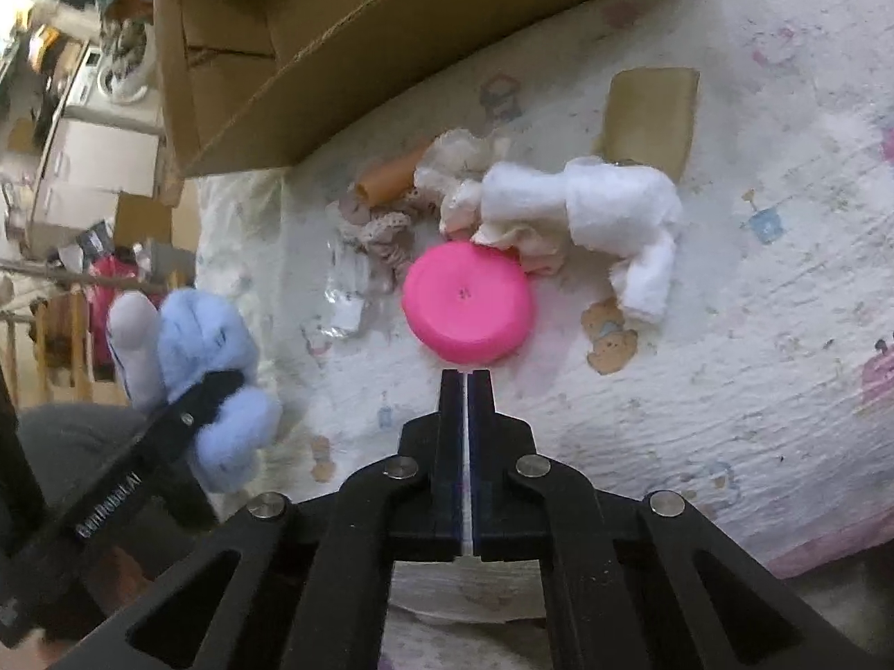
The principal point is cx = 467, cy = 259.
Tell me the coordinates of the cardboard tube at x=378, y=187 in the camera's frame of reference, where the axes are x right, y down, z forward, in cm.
[-3.7, -3.7, 17.5]

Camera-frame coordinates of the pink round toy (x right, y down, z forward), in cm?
[0.0, 0.7, 14.6]

